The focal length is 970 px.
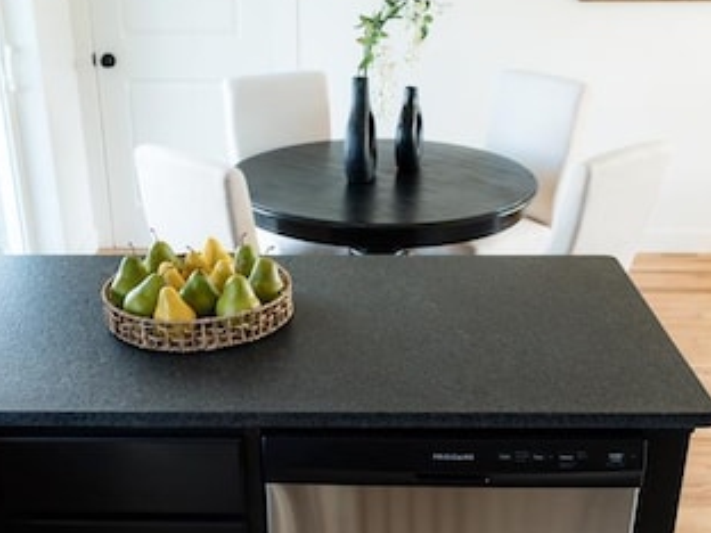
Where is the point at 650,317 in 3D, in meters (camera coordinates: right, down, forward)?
(0.55, 0.10, 1.81)

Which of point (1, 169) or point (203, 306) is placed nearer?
point (203, 306)

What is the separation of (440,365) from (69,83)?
3.21 meters

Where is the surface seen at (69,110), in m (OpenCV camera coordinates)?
(-1.27, -0.69, 4.32)

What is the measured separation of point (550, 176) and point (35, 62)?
206 cm

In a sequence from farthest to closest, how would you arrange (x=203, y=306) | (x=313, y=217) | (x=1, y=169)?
(x=1, y=169) > (x=313, y=217) > (x=203, y=306)

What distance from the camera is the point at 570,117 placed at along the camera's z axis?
3504 millimetres

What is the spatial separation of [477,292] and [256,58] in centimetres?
283

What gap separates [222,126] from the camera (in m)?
4.57

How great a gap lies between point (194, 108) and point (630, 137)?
202 cm

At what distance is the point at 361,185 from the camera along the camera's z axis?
119 inches

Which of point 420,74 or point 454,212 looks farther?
point 420,74

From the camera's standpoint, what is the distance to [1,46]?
3806 mm

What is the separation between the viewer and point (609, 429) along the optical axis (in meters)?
1.46

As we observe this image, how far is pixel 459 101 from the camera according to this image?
14.9 feet

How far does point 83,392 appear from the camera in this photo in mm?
1499

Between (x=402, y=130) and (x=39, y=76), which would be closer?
(x=402, y=130)

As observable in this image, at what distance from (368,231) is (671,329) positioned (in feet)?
5.82

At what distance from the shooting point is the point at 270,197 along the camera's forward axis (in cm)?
288

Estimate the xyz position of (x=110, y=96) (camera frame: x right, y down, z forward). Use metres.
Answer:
(-1.13, -0.78, 4.52)

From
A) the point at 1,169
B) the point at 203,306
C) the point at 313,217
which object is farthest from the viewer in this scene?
the point at 1,169

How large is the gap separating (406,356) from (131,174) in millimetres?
3285

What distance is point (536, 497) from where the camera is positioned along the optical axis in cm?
149
